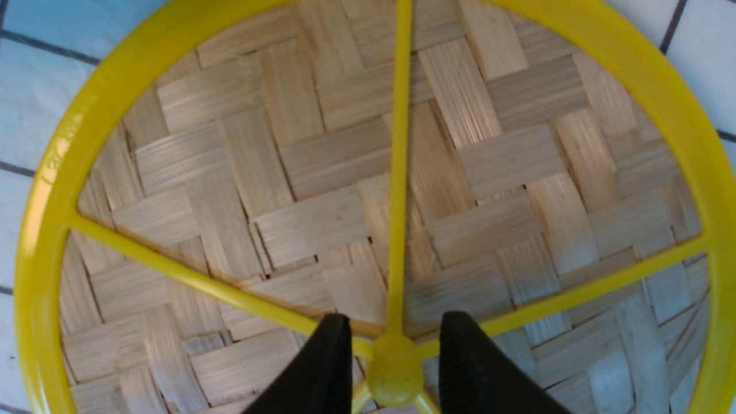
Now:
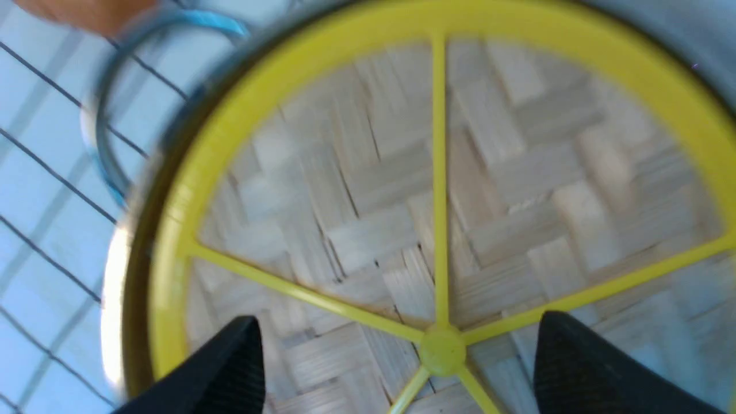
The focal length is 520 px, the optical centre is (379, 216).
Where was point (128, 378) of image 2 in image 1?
out of view
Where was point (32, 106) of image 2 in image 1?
out of view
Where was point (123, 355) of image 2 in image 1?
out of view
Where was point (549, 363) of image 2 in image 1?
on the gripper
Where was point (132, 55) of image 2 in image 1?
out of view
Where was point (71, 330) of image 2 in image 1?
out of view
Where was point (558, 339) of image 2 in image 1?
on the gripper
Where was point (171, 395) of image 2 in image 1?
on the gripper
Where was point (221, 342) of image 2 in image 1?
on the gripper
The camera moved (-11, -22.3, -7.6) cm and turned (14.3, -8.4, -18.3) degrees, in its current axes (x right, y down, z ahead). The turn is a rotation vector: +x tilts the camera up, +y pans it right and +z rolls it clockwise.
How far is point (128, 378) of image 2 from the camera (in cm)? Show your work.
In image 1: out of view, so can't triangulate
Depth ≈ 21.1 cm
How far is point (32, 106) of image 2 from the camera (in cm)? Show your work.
In image 1: out of view, so can't triangulate
Depth ≈ 26.5 cm
